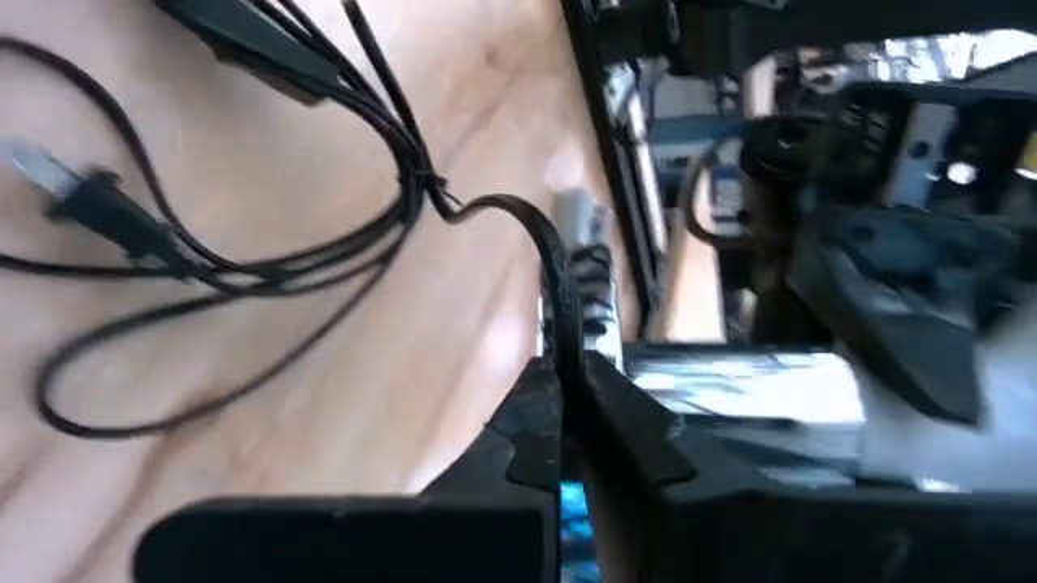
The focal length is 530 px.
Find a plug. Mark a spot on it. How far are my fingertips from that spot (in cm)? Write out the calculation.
Where the fingertips would meet: pixel (568, 379), depth ≈ 10.9 cm
Plug: pixel (91, 203), depth ≈ 15.0 cm
Forward = object depth - fingertip depth = 15.0 - 10.9 = 4.1 cm
Right of the fingertips ≈ -13.4 cm
Down from the fingertips ≈ -4.3 cm
Straight-line distance = √(forward² + right² + down²) = √(4.1² + (-13.4)² + (-4.3)²) = 14.7 cm
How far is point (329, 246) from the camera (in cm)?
23.5
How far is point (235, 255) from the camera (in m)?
0.197
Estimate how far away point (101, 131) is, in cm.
15.8
